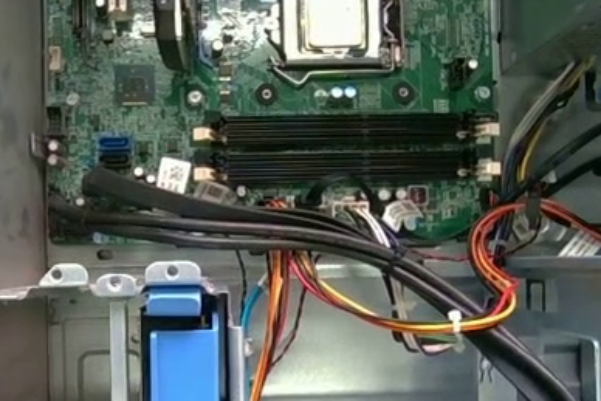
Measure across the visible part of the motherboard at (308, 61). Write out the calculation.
True size: about 24.4 cm
Opposite edges: (47, 61), (493, 61)
Size in pixels = 493 - 47 = 446 px
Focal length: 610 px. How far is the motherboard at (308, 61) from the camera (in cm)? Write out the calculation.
Depth = focal length * true size / size in pixels = 610 * 24.4 / 446 = 33.4 cm
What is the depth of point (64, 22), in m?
0.332
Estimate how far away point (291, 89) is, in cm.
33.3
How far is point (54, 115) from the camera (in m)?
0.328
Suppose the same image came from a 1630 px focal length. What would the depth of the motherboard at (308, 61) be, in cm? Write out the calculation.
Depth = focal length * true size / size in pixels = 1630 * 24.4 / 446 = 89.2 cm
